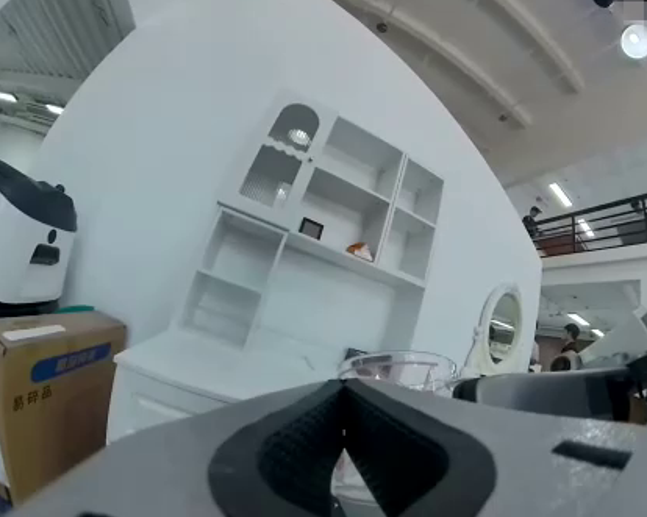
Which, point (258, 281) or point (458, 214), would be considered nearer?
point (258, 281)

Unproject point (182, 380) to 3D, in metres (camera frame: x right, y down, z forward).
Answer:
(-0.330, 0.278, 0.468)

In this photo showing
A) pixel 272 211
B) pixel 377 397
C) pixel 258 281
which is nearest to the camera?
pixel 377 397

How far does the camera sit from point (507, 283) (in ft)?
5.190

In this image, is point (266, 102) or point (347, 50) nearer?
point (266, 102)

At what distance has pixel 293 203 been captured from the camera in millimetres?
940

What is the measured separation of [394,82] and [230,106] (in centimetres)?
123.5

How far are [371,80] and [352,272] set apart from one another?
1.404m

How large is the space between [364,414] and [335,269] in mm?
1148

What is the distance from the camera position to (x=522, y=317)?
161.4 centimetres

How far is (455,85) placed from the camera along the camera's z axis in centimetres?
385.6

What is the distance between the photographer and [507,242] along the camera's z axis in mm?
1700

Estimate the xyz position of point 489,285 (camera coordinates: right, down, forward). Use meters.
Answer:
(1.278, 0.200, 1.569)

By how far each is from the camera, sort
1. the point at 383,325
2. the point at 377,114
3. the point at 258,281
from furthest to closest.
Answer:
the point at 377,114, the point at 383,325, the point at 258,281

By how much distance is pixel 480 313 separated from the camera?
1.509m

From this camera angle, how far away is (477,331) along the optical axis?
147.2 centimetres

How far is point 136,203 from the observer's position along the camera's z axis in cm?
100.3

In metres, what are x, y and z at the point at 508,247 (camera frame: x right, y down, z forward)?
(1.588, -0.105, 1.700)

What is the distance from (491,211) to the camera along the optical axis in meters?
1.674

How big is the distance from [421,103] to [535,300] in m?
2.093

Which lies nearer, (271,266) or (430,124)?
(271,266)

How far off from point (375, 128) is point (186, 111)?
114.1 cm

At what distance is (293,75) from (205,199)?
3.195 ft
